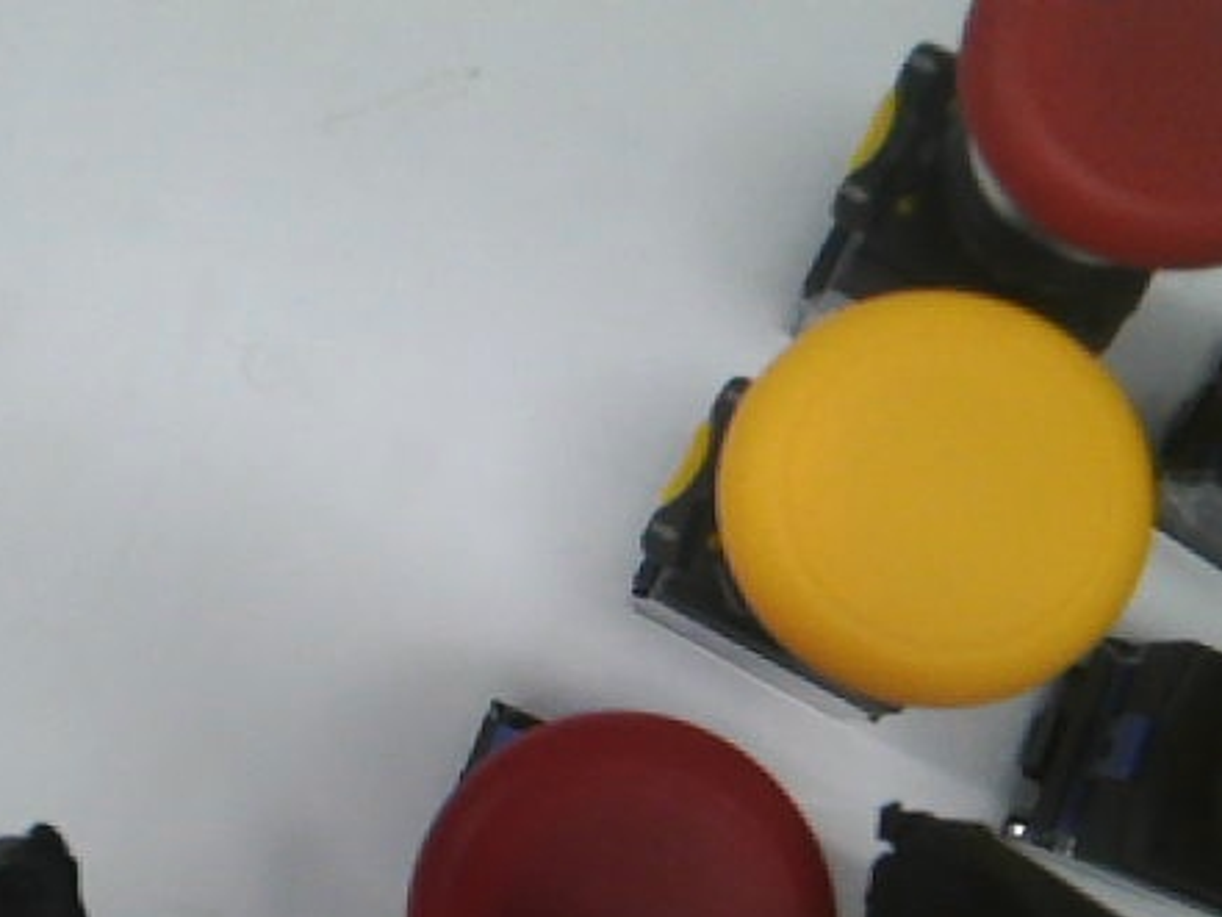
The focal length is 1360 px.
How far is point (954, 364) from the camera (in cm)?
12.3
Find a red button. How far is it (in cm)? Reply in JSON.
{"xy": [624, 915], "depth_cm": 12.0}
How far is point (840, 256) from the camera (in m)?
0.173
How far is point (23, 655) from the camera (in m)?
0.198
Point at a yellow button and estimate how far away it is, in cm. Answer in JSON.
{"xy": [932, 486], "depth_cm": 12.2}
